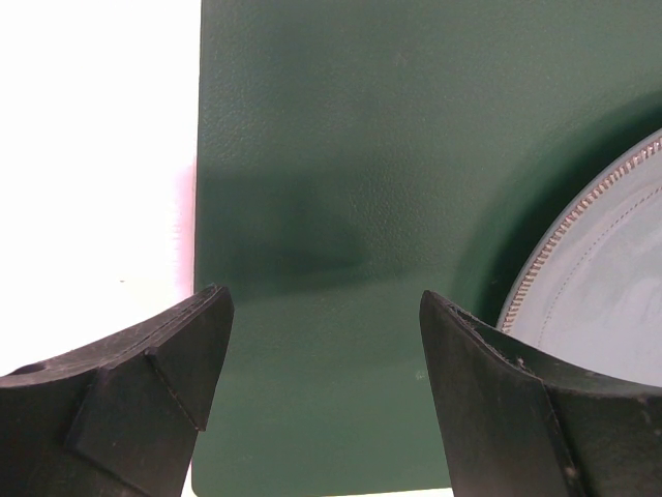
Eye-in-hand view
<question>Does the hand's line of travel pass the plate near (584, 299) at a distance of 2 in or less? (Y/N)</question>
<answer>N</answer>
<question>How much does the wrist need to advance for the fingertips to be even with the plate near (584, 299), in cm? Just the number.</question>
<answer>2.0</answer>
